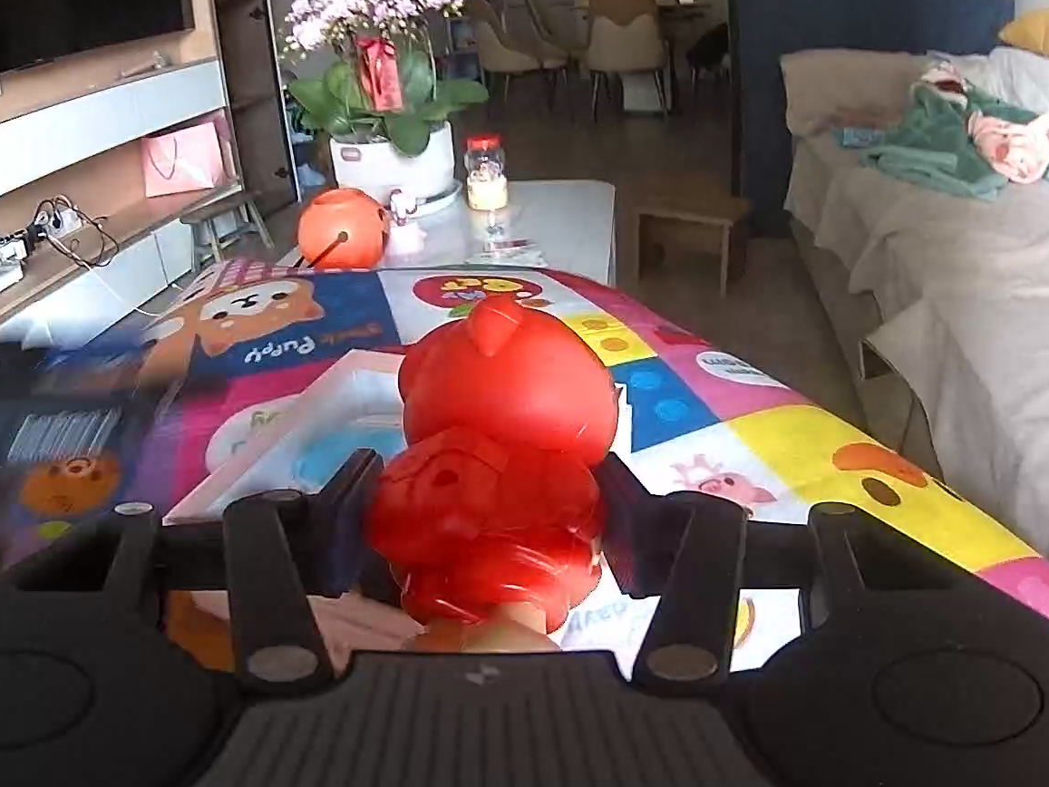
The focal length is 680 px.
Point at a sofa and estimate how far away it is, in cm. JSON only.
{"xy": [1017, 255], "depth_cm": 82.1}
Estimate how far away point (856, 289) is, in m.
1.119
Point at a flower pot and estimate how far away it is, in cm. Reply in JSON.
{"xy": [383, 146], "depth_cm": 129.5}
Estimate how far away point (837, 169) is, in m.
1.382
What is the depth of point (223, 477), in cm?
36.2
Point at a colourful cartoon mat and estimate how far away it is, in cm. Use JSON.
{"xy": [745, 418], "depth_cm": 45.7}
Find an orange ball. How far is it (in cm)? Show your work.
Pixel: (342, 228)
Edges: (296, 229), (388, 229)
Span in the image = 388 - 296 = 92 px
Physical span ~ 15.1 cm
Depth = focal length * physical span / span in the image = 680 * 15.1 / 92 = 111.6 cm
